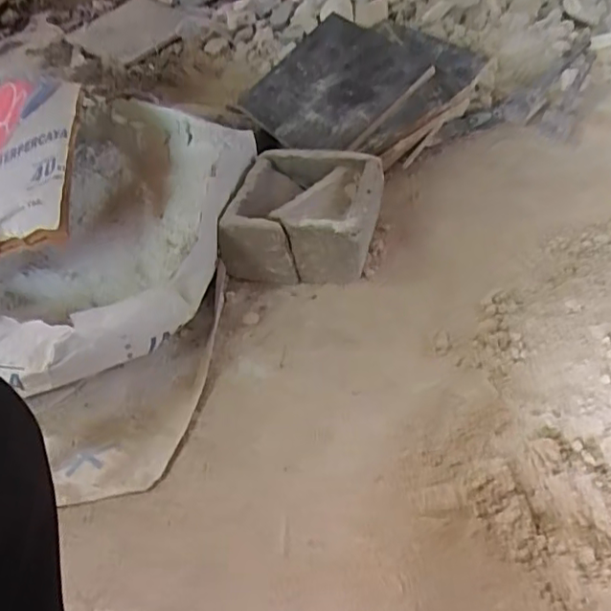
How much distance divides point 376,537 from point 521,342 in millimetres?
296

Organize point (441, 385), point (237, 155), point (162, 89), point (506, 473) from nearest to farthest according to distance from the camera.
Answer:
point (506, 473), point (441, 385), point (237, 155), point (162, 89)

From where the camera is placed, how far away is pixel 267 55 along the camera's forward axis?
120.8cm

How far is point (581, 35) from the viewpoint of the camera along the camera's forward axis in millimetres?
1339

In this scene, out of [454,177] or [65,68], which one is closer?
[454,177]

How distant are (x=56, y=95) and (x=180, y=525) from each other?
59.1 cm

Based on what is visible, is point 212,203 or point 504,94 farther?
point 504,94

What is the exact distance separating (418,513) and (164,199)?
528 mm

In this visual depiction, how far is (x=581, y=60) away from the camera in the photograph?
1.247 meters

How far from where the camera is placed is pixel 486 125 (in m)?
1.129

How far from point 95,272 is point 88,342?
0.143 metres

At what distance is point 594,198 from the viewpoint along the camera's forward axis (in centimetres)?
95.3

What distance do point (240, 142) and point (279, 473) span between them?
1.589ft

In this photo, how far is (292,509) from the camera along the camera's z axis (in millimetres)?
635

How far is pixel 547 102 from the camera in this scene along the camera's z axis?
1177 millimetres

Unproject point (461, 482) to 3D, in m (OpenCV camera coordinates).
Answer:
(0.162, 0.184, 0.632)

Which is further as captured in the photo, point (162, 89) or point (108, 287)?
point (162, 89)

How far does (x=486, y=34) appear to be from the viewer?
1.400 m

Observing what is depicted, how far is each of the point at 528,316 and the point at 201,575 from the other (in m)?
0.485

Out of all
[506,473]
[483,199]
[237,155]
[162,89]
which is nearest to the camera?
[506,473]

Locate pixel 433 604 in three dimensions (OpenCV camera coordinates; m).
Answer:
(0.119, 0.278, 0.564)

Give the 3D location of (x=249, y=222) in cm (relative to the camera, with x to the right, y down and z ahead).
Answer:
(-7.3, -10.7, 78.5)

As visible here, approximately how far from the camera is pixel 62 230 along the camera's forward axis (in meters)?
0.694
